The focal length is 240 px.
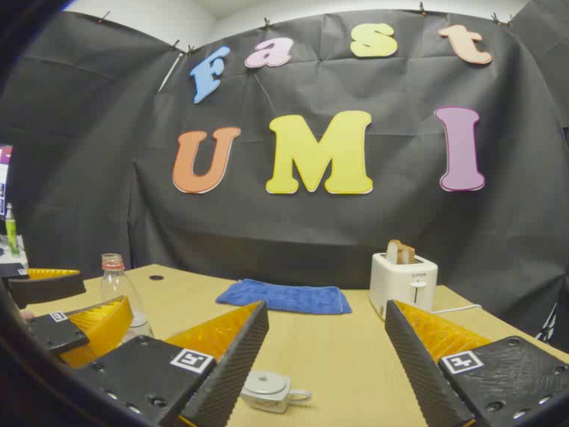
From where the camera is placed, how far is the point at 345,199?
2.317 ft

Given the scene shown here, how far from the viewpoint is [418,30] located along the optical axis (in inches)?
23.38

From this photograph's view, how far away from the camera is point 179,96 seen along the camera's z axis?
3.434 ft

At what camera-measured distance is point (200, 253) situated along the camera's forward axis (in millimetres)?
885

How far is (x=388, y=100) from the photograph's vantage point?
65.7 centimetres

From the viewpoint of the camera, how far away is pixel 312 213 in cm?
74.5

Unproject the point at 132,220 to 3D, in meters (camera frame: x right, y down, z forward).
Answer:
(-0.793, 0.055, 1.041)

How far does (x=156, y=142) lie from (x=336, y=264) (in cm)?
106.0

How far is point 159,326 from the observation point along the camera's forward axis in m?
0.426

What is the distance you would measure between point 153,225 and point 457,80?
1428mm

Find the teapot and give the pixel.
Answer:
(268, 392)

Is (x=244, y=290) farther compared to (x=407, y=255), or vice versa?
(x=244, y=290)

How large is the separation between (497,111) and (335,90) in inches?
23.52

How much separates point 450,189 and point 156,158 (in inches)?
48.15

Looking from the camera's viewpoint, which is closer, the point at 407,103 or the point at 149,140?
the point at 407,103

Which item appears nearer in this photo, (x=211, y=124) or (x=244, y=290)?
(x=244, y=290)

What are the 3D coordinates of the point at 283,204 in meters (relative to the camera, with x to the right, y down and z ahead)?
(-0.005, -0.034, 0.783)

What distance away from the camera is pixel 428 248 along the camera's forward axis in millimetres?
617
